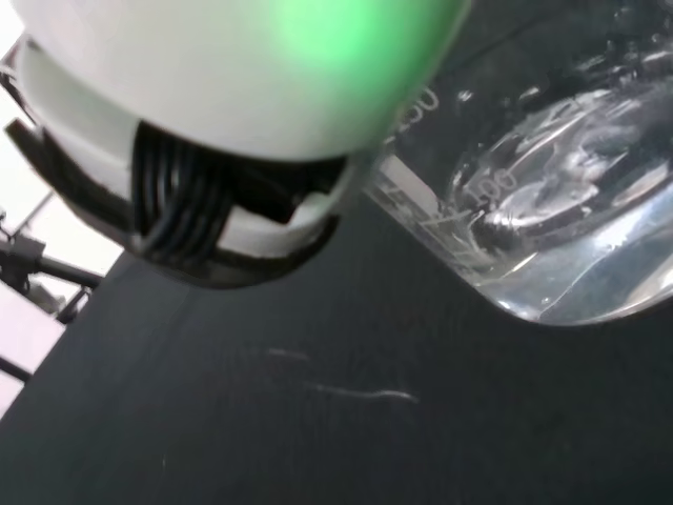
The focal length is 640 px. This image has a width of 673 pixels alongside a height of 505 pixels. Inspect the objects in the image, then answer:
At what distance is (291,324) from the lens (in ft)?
1.104

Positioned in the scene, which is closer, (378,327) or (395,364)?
(395,364)

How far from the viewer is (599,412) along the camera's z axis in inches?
7.02

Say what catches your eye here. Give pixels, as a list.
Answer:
- held beaker (547,210)

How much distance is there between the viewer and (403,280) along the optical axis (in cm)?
29.3

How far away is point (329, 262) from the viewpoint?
0.356 meters

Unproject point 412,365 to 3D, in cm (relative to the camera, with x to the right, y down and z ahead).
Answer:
(2.8, 4.3, 24.6)

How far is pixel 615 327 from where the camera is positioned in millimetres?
194

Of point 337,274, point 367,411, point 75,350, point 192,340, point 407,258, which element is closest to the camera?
point 367,411

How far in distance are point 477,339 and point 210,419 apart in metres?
0.157

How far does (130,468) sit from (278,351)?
106 millimetres

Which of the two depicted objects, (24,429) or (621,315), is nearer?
(621,315)

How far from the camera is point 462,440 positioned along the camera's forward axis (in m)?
0.205

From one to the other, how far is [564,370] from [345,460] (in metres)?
0.086

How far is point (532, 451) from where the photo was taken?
0.605 ft

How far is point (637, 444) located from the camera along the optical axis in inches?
6.49

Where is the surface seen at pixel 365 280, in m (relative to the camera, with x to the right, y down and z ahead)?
(0.013, 0.013, 0.317)

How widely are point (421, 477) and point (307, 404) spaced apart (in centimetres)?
8.1
